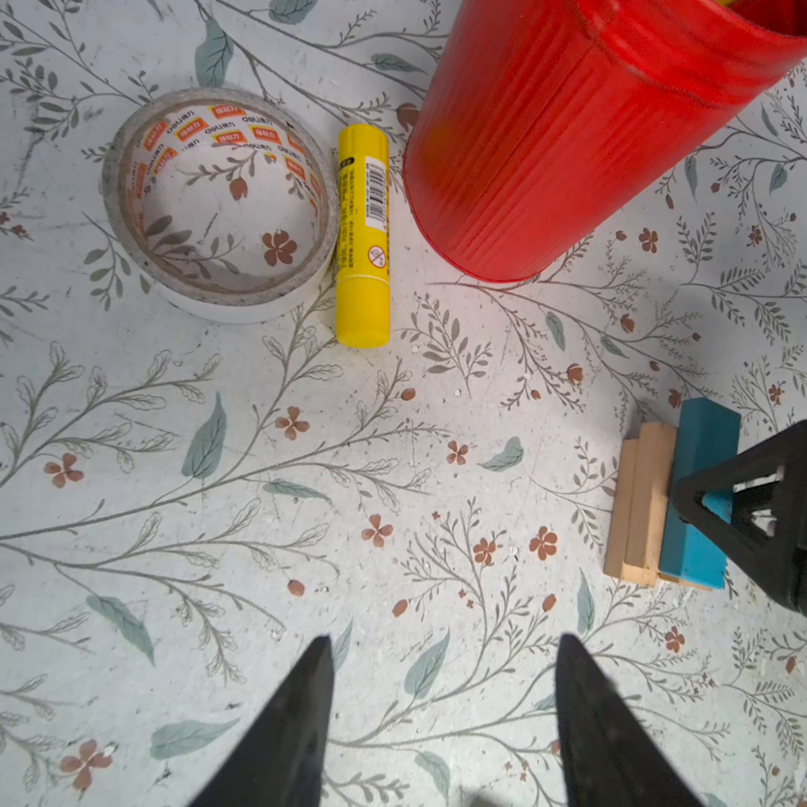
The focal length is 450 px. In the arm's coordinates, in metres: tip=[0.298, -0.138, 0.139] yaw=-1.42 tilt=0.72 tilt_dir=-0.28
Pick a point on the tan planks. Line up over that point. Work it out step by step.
Tan planks: at (638, 509)
Going straight down, the gripper lands at: (344, 571)
Gap right in the image ~ 0.154 m
Gap up in the image ~ 0.024 m
Image right, in the arm's axes = (cos(yaw), sin(yaw)) = (cos(-1.42), sin(-1.42)) = (0.150, -0.989)
Image up, in the arm's axes = (-sin(yaw), cos(yaw)) = (0.989, 0.150)
Move = gap right * image right + gap up * image up = 0.154 * (0.150, -0.989) + 0.024 * (0.989, 0.150) = (0.047, -0.149) m
Goal = tip + move = (0.298, -0.138) + (0.047, -0.149) = (0.345, -0.287) m
Length of the move = sqrt(0.047**2 + (-0.149)**2) = 0.156 m
Lined up before moving (within 0.02 m)? 0.156 >= 0.02, so no
